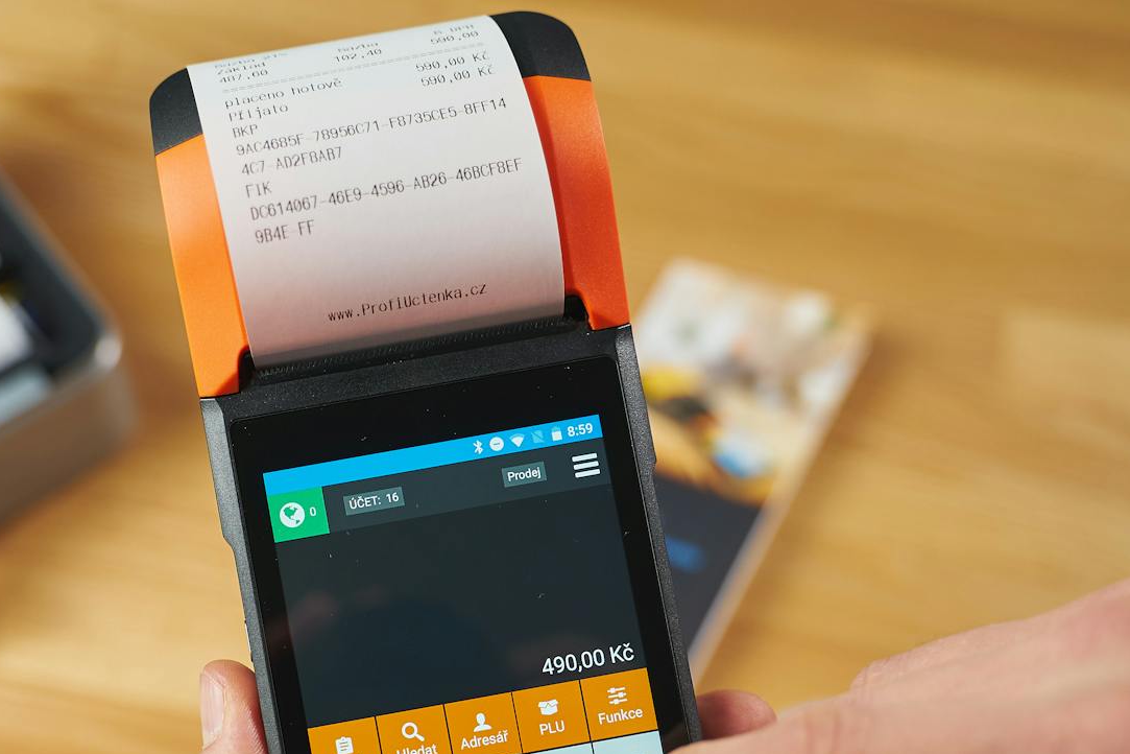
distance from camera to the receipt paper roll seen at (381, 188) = 300 millimetres.
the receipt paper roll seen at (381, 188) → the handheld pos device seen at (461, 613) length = 76 millimetres.
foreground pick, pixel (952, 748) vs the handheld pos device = Pixel (952, 748).
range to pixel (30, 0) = 520 millimetres.
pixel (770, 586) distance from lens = 439 millimetres.
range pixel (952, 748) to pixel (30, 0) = 375 millimetres.
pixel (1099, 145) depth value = 489 millimetres.
